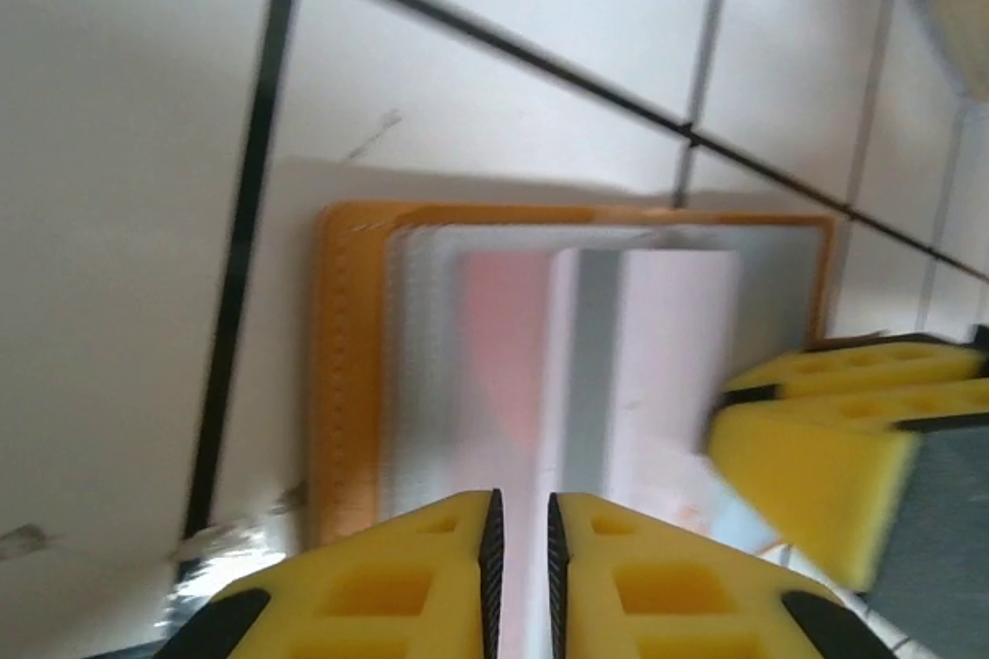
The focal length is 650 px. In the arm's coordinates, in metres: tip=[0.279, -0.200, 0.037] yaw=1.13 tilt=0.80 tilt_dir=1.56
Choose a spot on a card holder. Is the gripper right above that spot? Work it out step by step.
Card holder: pixel (350, 365)
Spot straight below the gripper: (451, 481)
Error right in the picture ≈ -0.016 m
Error up in the picture ≈ 0.021 m
Picture right, in the arm's axes = (cos(yaw), sin(yaw)) = (cos(1.13), sin(1.13)) = (0.427, 0.904)
Picture up, in the arm's axes = (-sin(yaw), cos(yaw)) = (-0.904, 0.427)
Move = error right * picture right + error up * picture up = -0.016 * (0.427, 0.904) + 0.021 * (-0.904, 0.427) = (-0.026, -0.005) m
New position = tip + move = (0.279, -0.200) + (-0.026, -0.005) = (0.253, -0.205) m
Length of the move = sqrt((-0.026)^2 + (-0.005)^2) = 0.026 m
Lined up (within 0.02 m)? 0.026 >= 0.02, so no
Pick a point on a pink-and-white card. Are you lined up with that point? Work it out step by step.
Pink-and-white card: pixel (651, 365)
Spot straight below the gripper: (451, 481)
Error right in the picture ≈ 0.050 m
Error up in the picture ≈ 0.010 m
Picture right, in the arm's axes = (cos(yaw), sin(yaw)) = (cos(1.13), sin(1.13)) = (0.427, 0.904)
Picture up, in the arm's axes = (-sin(yaw), cos(yaw)) = (-0.904, 0.427)
Move = error right * picture right + error up * picture up = 0.050 * (0.427, 0.904) + 0.010 * (-0.904, 0.427) = (0.012, 0.049) m
New position = tip + move = (0.279, -0.200) + (0.012, 0.049) = (0.291, -0.151) m
Length of the move = sqrt(0.012^2 + 0.049^2) = 0.050 m
Lined up (within 0.02 m)? 0.050 >= 0.02, so no
